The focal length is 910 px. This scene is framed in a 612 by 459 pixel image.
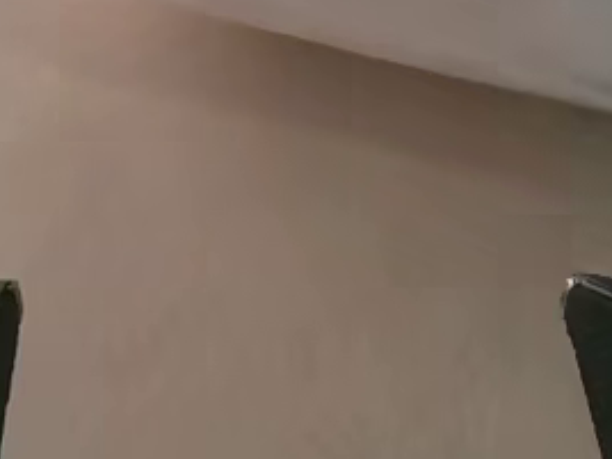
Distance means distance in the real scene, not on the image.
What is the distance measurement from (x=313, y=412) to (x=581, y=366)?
0.208ft

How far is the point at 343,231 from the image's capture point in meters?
0.173

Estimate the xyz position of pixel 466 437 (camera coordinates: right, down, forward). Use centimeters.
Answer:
(2.7, 3.6, 15.6)

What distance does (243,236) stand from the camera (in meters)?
0.171

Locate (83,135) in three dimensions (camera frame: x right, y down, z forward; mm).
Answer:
(-46, -19, 184)

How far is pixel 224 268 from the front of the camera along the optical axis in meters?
0.168

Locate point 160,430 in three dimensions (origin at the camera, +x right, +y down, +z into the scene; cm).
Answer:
(-2.4, 3.4, 14.9)

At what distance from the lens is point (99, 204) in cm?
17.5

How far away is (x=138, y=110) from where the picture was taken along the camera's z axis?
18.7 cm

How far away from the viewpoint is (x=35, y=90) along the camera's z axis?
0.631 ft

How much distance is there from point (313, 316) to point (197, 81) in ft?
0.195

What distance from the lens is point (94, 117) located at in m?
0.187

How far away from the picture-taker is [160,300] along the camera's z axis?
0.163 meters

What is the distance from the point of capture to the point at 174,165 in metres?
0.179
